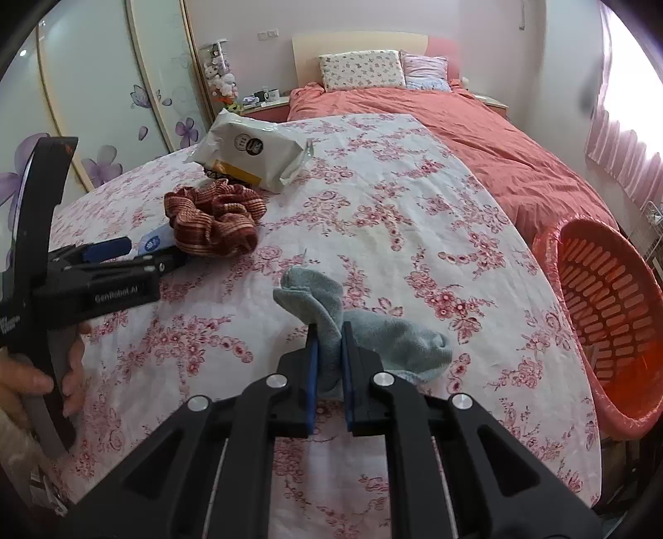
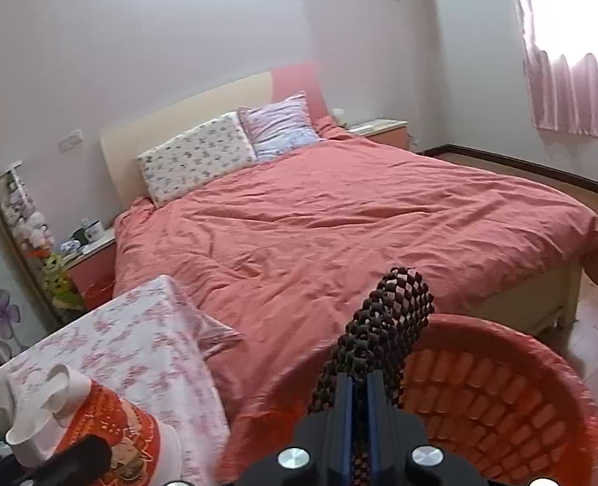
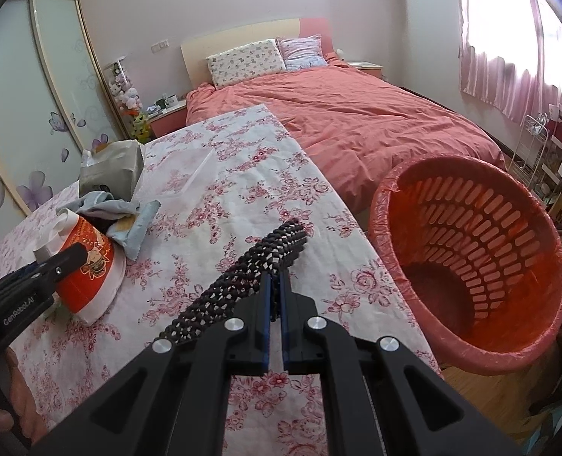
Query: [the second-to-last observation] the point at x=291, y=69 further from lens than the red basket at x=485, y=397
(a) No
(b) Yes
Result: b
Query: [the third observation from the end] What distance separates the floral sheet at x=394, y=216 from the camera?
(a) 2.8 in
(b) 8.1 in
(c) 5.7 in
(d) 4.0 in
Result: b
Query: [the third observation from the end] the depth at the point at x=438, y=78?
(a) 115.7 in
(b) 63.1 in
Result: b
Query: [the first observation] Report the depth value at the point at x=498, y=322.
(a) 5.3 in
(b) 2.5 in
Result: a
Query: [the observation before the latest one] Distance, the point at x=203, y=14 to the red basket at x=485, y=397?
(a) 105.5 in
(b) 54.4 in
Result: a
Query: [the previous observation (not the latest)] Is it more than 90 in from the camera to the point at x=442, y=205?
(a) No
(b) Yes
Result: a
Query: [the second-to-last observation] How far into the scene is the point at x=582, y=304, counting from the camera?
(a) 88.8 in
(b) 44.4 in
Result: b
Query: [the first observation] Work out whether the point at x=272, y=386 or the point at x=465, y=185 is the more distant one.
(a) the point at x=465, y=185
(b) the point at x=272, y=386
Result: a
